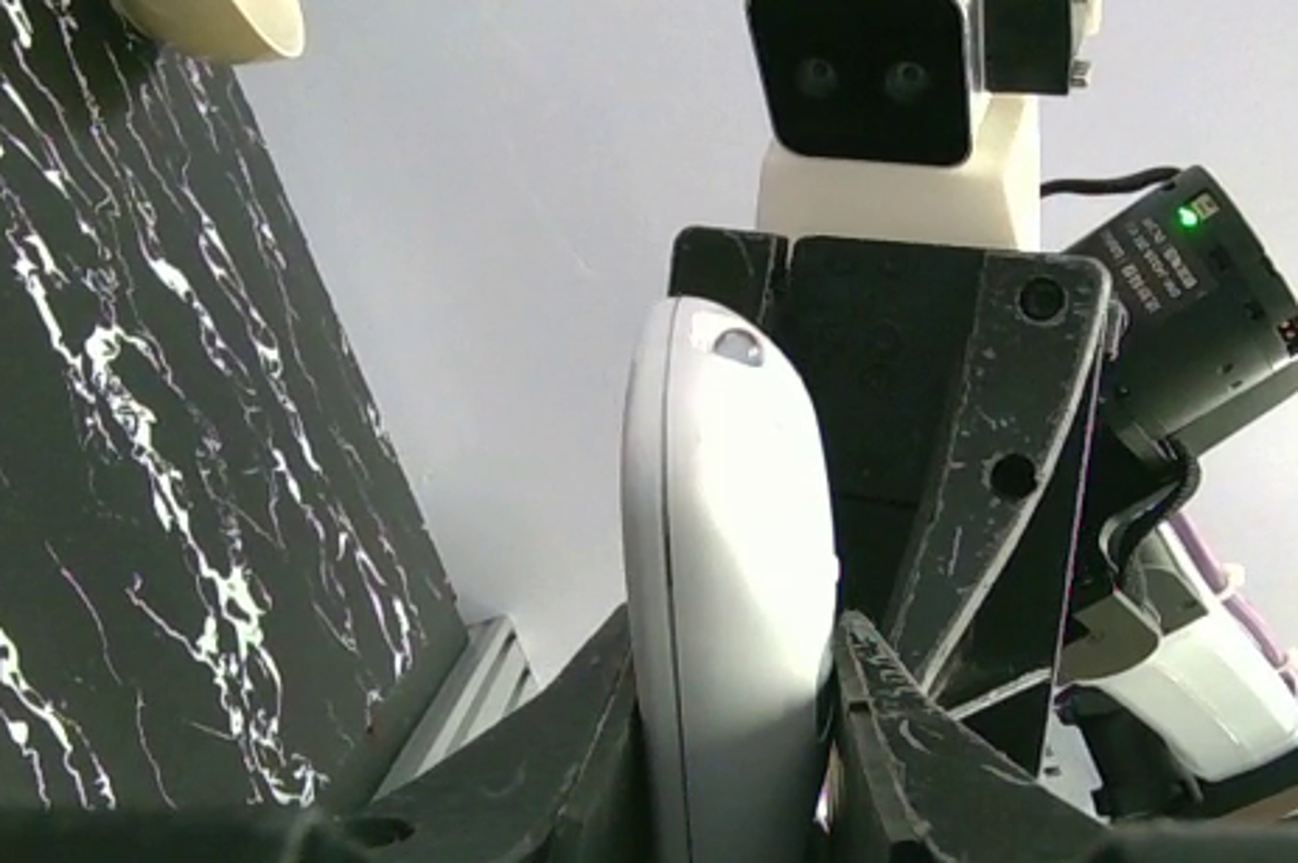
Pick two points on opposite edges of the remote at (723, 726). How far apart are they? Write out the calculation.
Real span ≈ 1.8 cm
Opposite edges: (642, 729), (819, 723)
Span in pixels = √((819 − 642)² + (729 − 723)²) = 177 px
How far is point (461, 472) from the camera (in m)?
0.773
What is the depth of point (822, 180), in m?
0.232
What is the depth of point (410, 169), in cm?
72.2
